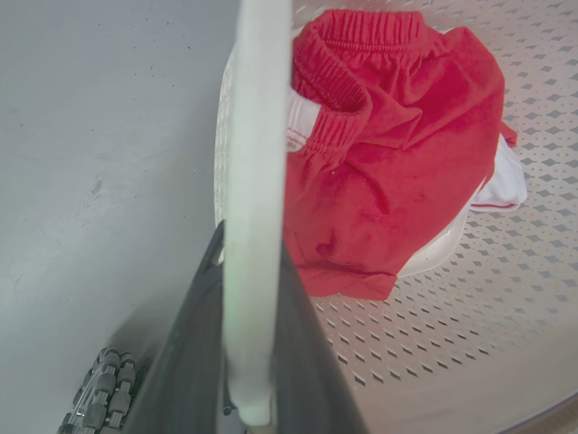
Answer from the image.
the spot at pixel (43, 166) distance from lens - 345 mm
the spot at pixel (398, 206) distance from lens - 231 mm
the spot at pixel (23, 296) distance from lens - 364 mm
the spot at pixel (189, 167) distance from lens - 408 mm
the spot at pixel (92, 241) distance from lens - 383 mm
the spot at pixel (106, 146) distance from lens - 367 mm
